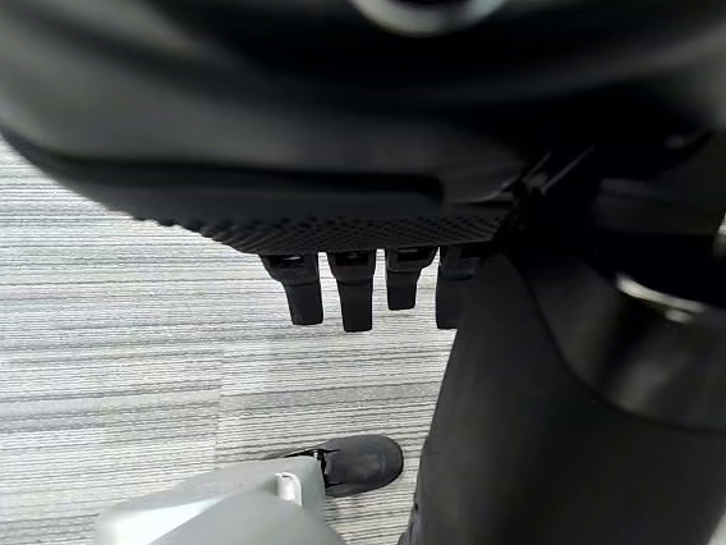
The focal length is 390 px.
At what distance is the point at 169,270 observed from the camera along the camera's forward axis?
1.725 feet

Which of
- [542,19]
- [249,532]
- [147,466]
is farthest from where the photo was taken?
[147,466]

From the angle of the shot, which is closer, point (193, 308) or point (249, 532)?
point (249, 532)

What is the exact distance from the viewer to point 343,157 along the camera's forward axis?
0.06 meters

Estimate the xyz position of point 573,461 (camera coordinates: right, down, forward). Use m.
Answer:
(0.034, 0.030, 0.060)

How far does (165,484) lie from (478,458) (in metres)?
0.50

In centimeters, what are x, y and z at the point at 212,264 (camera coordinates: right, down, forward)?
(-20.4, -1.1, 53.3)

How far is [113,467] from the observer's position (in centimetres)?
45.6

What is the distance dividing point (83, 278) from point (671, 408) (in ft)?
2.01

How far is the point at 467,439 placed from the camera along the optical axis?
7.8 cm

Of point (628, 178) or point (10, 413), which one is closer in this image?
point (628, 178)

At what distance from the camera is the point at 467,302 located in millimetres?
84

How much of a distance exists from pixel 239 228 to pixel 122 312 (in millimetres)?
511

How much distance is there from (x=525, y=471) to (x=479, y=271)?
3.7 centimetres

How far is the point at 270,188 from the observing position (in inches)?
2.69

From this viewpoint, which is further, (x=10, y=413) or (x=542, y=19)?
(x=10, y=413)

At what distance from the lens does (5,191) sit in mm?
533

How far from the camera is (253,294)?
0.53 metres

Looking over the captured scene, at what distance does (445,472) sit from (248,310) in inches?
18.42

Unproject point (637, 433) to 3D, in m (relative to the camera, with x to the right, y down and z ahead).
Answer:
(0.040, 0.023, 0.054)

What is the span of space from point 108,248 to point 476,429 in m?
0.58

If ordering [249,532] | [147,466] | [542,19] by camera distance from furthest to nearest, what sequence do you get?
[147,466] → [249,532] → [542,19]

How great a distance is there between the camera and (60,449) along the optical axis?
45.6 cm
